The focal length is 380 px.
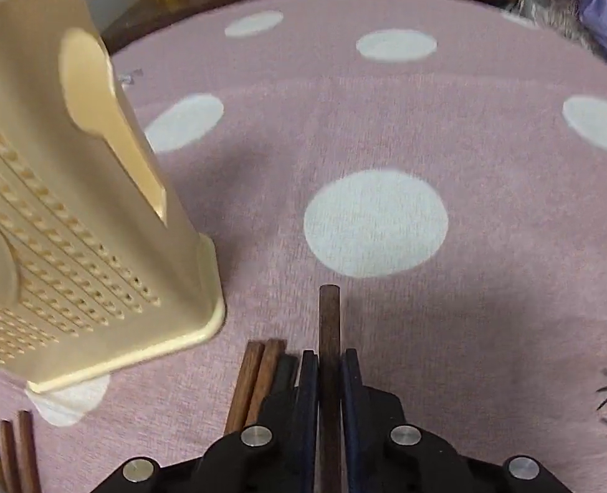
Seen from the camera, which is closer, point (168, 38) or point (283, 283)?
point (283, 283)

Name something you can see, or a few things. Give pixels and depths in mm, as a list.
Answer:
- holder (15, 249): 95 mm
- single brown chopstick (328, 316): 129 mm

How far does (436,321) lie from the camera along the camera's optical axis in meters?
0.149

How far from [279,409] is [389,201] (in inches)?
5.06

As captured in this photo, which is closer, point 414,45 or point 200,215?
point 200,215

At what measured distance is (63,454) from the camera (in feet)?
0.476

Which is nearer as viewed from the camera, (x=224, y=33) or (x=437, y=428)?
(x=437, y=428)

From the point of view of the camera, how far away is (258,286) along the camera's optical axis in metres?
0.178

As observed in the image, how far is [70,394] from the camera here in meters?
0.164

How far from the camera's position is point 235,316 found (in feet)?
0.562

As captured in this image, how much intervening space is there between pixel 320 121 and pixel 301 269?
113 mm

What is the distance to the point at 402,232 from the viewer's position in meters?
0.178

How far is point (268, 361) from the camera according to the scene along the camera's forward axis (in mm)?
148

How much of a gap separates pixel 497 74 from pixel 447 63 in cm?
4.0

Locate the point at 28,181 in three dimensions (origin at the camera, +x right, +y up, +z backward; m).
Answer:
(-0.073, 0.018, -0.081)

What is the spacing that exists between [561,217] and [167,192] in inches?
7.38

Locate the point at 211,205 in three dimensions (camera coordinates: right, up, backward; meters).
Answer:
(-0.053, 0.024, -0.217)

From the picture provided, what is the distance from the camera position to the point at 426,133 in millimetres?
216
